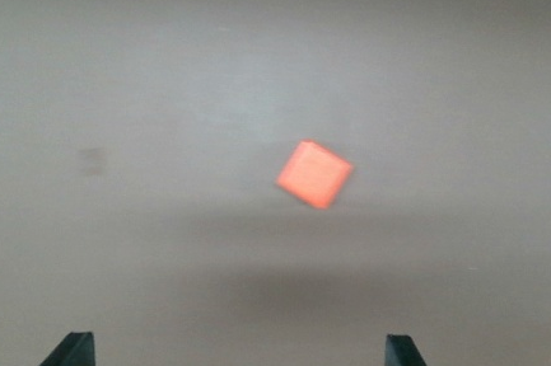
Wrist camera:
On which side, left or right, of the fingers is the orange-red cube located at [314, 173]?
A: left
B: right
B

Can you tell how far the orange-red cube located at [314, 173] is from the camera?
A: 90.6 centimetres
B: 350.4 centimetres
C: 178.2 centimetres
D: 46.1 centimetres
D

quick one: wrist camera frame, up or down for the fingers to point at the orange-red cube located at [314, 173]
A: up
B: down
A

